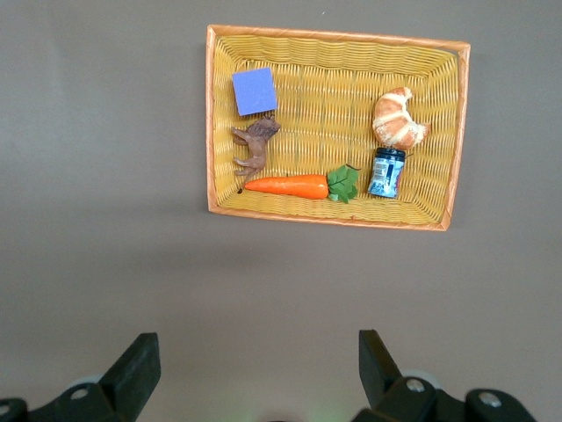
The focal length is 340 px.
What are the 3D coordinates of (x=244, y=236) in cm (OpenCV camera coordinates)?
(-6.9, 4.4, 61.6)

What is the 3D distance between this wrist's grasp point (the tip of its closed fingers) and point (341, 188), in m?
0.424

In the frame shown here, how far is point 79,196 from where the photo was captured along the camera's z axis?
609mm

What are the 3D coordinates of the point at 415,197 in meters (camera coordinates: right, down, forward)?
(0.233, -0.026, 0.594)

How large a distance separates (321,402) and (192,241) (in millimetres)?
407

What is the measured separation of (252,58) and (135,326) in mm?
533

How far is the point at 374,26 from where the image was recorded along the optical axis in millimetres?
551

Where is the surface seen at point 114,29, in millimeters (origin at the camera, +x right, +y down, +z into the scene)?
(-280, -304, 560)

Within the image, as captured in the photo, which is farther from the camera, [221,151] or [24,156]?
[24,156]

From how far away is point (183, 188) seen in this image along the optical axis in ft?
1.978

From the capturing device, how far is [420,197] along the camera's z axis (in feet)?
1.930

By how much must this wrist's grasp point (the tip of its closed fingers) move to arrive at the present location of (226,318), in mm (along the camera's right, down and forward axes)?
(-95, 141, 479)

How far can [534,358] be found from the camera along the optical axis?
64.5 cm

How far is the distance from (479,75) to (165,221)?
596 millimetres

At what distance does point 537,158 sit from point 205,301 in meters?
0.643

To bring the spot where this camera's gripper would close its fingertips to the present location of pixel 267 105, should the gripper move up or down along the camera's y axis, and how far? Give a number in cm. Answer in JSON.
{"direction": "up", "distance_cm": 22.1}

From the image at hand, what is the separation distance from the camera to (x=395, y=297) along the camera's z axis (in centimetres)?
62.9

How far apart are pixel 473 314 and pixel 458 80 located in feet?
1.377

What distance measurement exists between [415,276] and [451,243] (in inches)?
3.46

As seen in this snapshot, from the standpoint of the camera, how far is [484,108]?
0.569 meters

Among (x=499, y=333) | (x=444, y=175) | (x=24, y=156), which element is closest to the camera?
(x=444, y=175)

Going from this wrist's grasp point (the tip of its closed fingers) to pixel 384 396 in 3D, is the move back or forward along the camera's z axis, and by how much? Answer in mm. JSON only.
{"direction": "back", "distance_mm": 57}

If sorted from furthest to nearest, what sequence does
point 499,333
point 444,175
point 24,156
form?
point 499,333 > point 24,156 > point 444,175

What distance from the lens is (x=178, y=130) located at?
1.923 feet

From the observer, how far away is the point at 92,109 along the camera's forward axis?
583mm

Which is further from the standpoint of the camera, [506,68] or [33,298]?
[33,298]

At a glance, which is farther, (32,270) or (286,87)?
(32,270)
